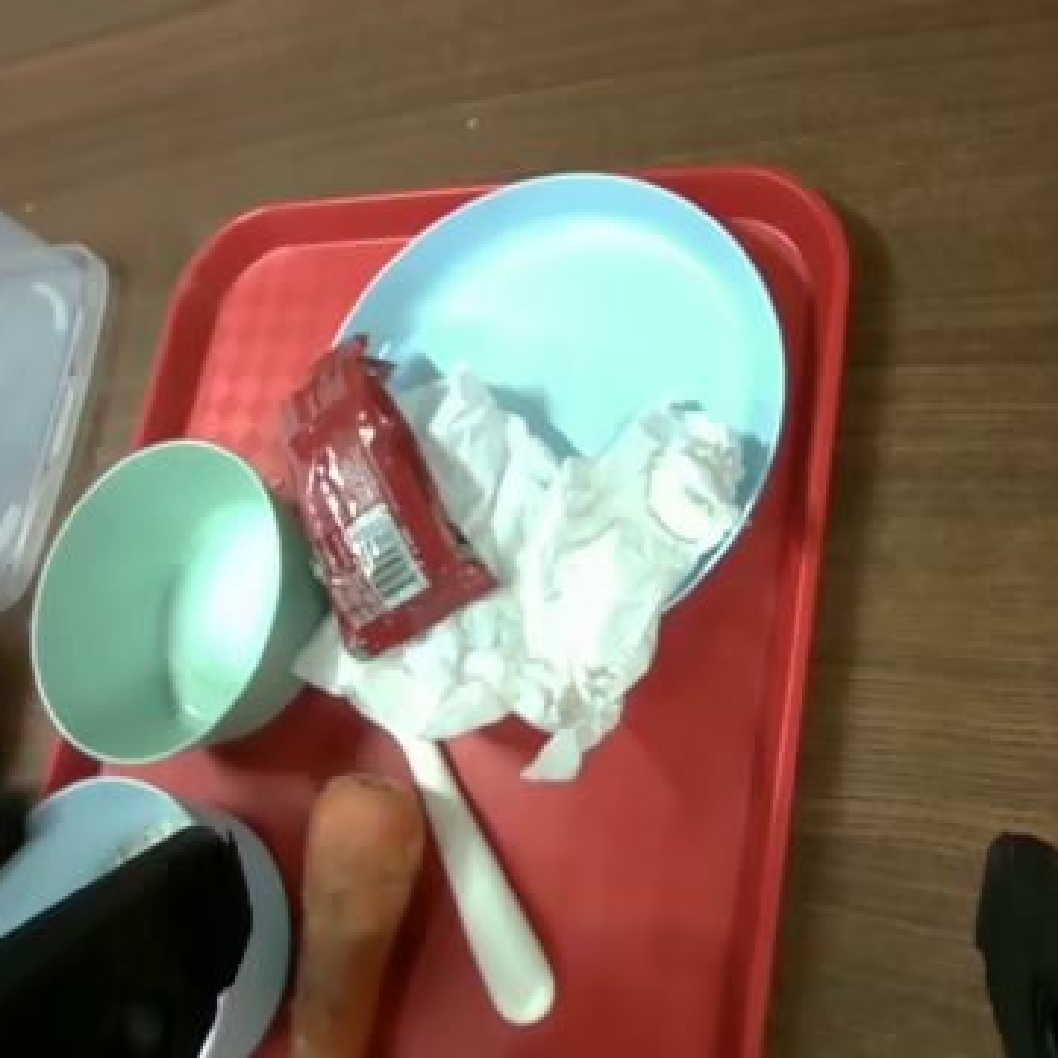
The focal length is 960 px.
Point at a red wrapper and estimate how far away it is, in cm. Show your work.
Position in the image: (401, 571)
Edges: (302, 528), (423, 467)
Size in pixels = sqrt((423 - 302)^2 + (528 - 467)^2) = 136 px
Real size ≈ 4.8 cm
Depth = focal length * real size / size in pixels = 960 * 4.8 / 136 = 33.9 cm
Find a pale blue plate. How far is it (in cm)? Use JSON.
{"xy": [577, 289], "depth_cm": 36.2}
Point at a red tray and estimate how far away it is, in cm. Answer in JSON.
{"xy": [636, 847], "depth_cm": 30.4}
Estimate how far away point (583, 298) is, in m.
0.360
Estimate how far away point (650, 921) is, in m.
0.296
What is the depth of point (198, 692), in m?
0.382
